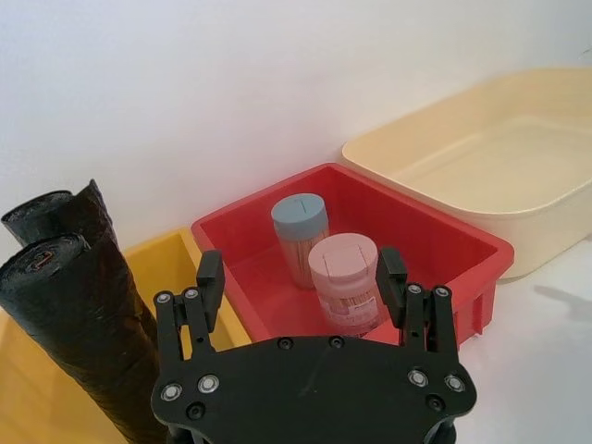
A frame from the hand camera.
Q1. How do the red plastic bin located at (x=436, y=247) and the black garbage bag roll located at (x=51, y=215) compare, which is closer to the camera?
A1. the black garbage bag roll

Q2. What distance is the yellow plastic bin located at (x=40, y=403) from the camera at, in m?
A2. about 0.30 m

